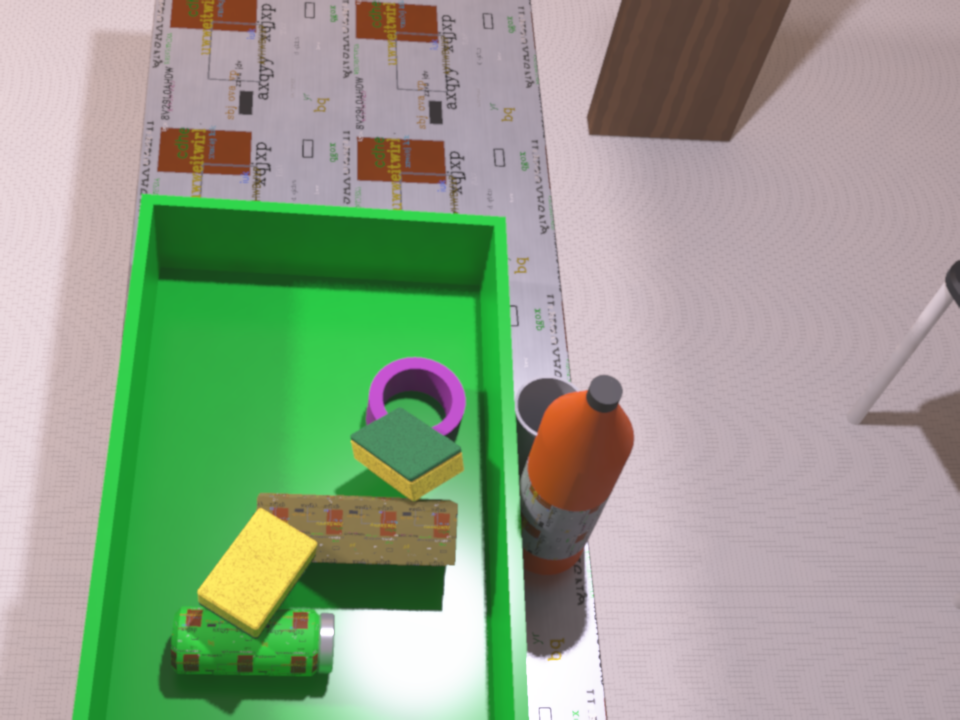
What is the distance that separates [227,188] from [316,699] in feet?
2.11

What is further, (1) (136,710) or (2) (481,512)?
(2) (481,512)

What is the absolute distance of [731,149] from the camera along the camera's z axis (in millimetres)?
2824

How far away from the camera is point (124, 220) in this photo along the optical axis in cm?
251.9

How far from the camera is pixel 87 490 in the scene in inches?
87.57

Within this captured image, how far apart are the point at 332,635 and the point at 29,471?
1.11 metres

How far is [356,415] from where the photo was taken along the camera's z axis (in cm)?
149.4

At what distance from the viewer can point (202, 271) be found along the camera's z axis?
156.6 cm

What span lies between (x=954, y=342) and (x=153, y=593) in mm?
1809

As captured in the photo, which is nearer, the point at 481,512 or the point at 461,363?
the point at 481,512

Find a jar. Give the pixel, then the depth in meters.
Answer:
(242, 654), 1.278 meters

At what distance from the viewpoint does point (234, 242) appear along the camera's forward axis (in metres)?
1.52

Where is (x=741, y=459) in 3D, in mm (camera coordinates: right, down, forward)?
(469, 178, 2428)

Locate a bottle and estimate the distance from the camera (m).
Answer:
[572,474], 1.237 m

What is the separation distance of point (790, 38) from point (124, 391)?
2.12 m

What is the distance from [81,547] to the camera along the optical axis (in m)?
2.17

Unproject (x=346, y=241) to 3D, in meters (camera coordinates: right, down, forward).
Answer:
(-0.151, -0.134, 1.529)

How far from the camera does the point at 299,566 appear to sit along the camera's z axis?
50.10 inches

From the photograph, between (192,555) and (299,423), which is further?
(299,423)
